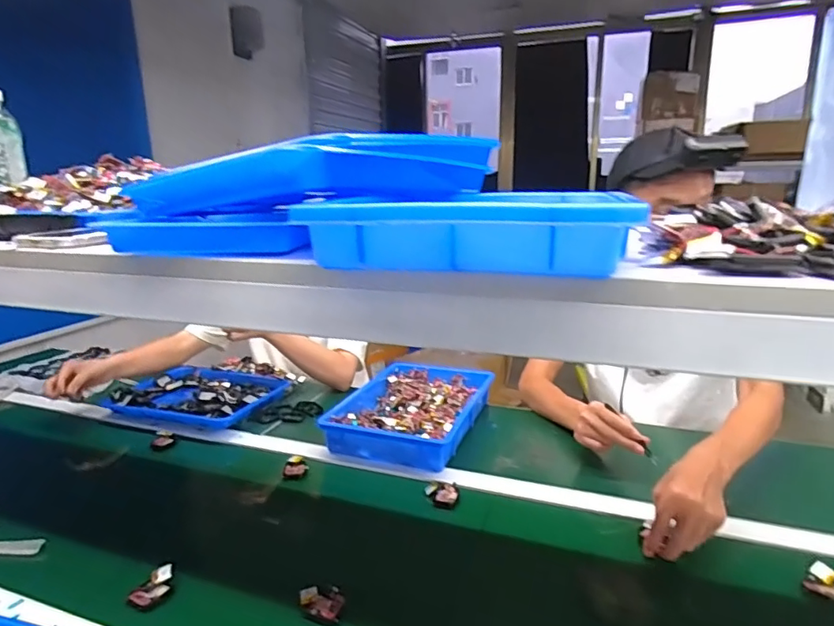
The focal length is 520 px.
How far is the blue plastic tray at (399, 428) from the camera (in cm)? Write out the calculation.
Endpoints: (319, 416), (462, 441)
Real size ≈ 29.5 cm
Apparent size = √((462 − 319)² + (441 − 416)²) = 145 px
Distance from the camera = focal length × real size ÷ apparent size = 520 × 29.5 ÷ 145 = 105.8 cm
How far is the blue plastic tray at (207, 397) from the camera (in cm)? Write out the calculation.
Endpoints: (101, 405), (290, 383)
Real size ≈ 40.8 cm
Apparent size = √((290 − 101)² + (405 − 383)²) = 190 px
Distance from the camera = focal length × real size ÷ apparent size = 520 × 40.8 ÷ 190 = 111.7 cm
